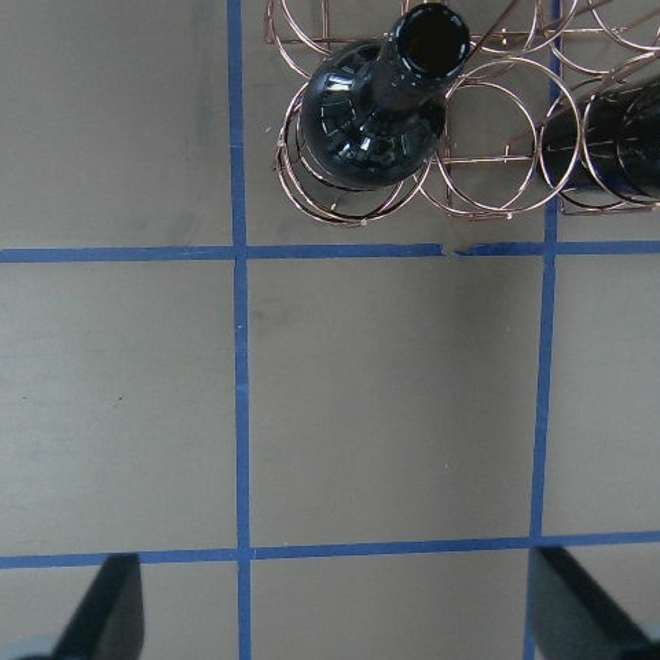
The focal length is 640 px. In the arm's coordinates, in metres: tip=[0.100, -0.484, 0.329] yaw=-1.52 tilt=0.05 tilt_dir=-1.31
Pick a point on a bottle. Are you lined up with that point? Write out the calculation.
Bottle: pixel (373, 102)
Going straight down, the gripper lands at: (280, 371)
Gap right in the picture ~ 0.034 m
Gap up in the picture ~ 0.145 m
Picture right, in the arm's axes = (cos(yaw), sin(yaw)) = (cos(-1.52), sin(-1.52)) = (0.051, -0.999)
Picture up, in the arm's axes = (-sin(yaw), cos(yaw)) = (0.999, 0.051)
Move = gap right * picture right + gap up * picture up = 0.034 * (0.051, -0.999) + 0.145 * (0.999, 0.051) = (0.147, -0.027) m
New position = tip + move = (0.100, -0.484) + (0.147, -0.027) = (0.247, -0.511) m
Length of the move = sqrt(0.147**2 + (-0.027)**2) = 0.149 m
Lined up (within 0.02 m)? 0.149 >= 0.02, so no
